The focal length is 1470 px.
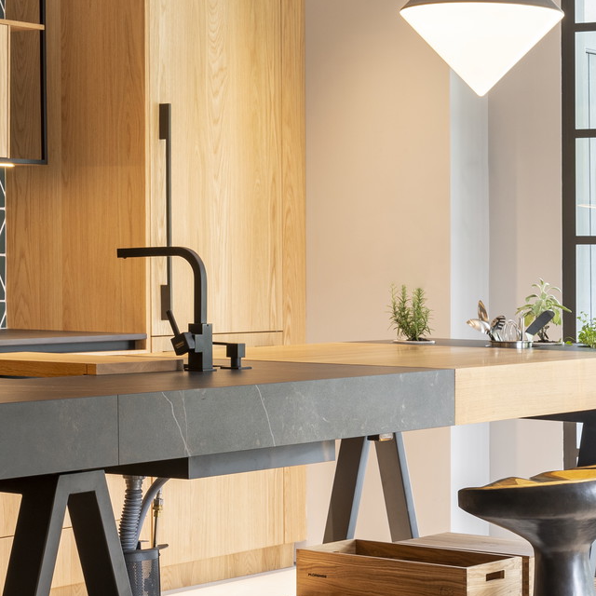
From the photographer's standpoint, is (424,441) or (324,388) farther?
(424,441)

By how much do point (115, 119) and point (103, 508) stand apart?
2.87 metres

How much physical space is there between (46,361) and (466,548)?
170 cm

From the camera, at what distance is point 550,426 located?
5.50m

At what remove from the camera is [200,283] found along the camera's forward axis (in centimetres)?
290

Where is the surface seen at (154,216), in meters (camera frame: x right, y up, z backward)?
(-0.50, 0.28, -5.15)

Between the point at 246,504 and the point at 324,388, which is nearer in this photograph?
the point at 324,388

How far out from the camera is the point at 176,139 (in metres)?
5.27

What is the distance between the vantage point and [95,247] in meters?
5.24

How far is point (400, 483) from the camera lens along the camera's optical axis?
4338 mm

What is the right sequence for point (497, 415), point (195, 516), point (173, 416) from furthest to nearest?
point (195, 516) → point (497, 415) → point (173, 416)

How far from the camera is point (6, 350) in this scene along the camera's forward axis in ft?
15.3

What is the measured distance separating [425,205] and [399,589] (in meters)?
2.17

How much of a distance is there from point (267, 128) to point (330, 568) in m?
2.34

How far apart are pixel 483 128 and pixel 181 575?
205 cm

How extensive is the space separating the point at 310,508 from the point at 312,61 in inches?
69.7

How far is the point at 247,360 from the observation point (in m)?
3.34

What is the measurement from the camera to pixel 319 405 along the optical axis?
8.88 ft

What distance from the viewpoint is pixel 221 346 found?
523 centimetres

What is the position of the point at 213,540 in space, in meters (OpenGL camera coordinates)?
(-0.31, -0.88, -5.34)

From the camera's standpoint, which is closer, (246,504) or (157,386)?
(157,386)

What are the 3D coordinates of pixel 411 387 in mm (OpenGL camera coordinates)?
(226, -180, -2932)

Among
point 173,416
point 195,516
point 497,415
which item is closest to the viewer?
point 173,416
